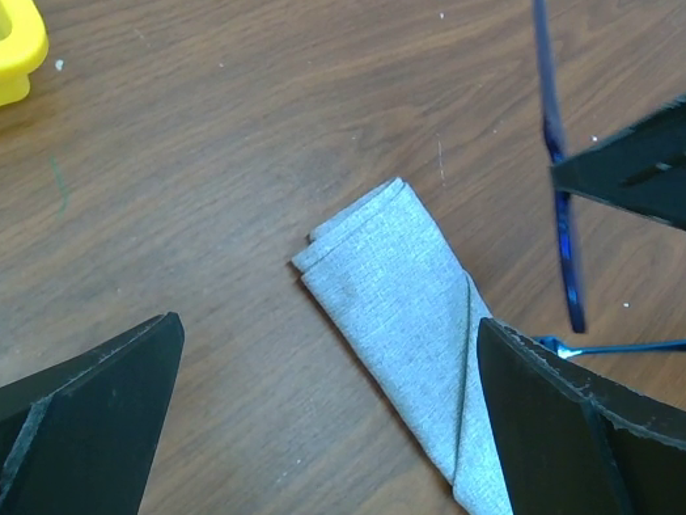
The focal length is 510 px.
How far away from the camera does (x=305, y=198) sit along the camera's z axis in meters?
0.317

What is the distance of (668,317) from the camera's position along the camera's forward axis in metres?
0.419

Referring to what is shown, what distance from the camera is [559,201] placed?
0.265m

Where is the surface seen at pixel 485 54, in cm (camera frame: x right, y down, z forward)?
(11.2, -16.0, 39.3)

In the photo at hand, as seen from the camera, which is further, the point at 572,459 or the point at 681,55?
the point at 681,55

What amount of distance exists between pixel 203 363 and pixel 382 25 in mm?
261

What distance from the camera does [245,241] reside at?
0.298 m

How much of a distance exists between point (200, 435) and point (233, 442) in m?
0.018

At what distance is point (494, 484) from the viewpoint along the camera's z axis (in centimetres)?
30.6

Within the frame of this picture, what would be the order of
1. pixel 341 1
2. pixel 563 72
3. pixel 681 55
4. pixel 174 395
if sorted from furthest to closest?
pixel 681 55
pixel 563 72
pixel 341 1
pixel 174 395

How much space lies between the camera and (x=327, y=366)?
304mm

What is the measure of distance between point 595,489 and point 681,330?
42.5 cm

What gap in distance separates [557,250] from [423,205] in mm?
119

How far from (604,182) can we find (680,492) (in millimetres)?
210

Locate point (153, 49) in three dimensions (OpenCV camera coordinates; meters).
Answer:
(-0.111, -0.123, 0.298)

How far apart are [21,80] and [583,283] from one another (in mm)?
386

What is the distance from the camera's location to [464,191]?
0.362 metres

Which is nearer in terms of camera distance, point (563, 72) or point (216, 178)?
point (216, 178)

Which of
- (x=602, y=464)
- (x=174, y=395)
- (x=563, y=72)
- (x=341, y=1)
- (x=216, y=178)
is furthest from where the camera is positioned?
(x=563, y=72)

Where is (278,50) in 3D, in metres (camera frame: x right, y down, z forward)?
(-0.042, -0.134, 0.327)

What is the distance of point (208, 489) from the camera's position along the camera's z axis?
0.885 feet

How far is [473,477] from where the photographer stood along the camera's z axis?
0.304 m

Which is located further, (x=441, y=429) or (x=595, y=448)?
(x=441, y=429)
